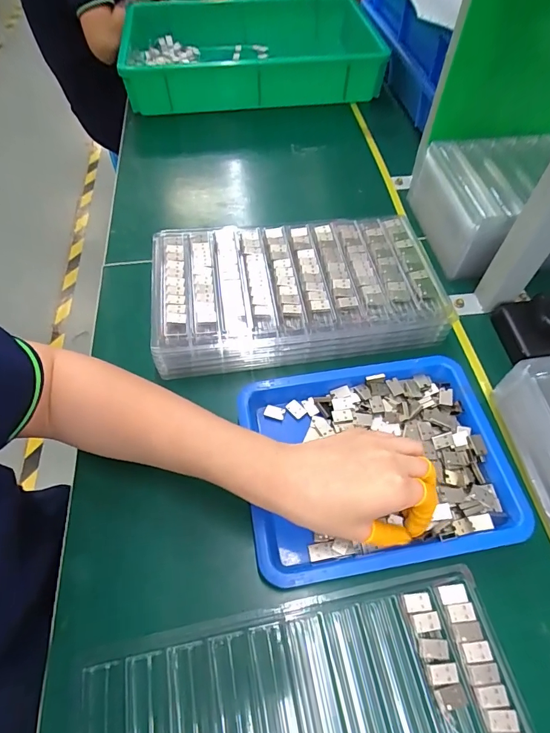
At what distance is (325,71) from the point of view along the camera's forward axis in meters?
0.66

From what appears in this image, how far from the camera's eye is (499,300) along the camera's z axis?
0.44 m

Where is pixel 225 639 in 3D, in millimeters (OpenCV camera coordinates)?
(-35, 196, 289)

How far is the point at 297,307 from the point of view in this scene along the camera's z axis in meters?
0.41

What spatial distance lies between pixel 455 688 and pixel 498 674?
0.03 metres

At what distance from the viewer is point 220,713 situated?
275 mm

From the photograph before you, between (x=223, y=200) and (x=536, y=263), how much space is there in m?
0.41

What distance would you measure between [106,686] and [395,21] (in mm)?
928

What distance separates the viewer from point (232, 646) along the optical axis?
0.29 metres

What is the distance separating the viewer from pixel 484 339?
0.47m

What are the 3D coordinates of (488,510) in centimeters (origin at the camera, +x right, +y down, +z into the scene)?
(17.3, 11.7, 32.6)

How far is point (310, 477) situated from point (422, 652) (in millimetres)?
150

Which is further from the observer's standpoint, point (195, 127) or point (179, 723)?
point (195, 127)

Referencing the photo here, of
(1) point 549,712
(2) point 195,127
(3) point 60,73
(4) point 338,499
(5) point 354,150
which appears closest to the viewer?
(4) point 338,499

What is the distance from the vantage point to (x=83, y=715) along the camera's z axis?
268 mm

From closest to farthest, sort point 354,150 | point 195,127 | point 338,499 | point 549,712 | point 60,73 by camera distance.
point 338,499, point 549,712, point 354,150, point 195,127, point 60,73

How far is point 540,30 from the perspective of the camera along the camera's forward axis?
1.576 ft

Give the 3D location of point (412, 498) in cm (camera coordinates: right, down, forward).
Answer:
(9.2, 8.9, 27.1)

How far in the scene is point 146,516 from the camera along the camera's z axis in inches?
13.44

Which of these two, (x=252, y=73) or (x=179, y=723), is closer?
(x=179, y=723)

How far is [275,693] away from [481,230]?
45.7 centimetres

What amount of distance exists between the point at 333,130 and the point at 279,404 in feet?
1.62

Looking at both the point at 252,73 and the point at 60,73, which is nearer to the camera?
the point at 252,73
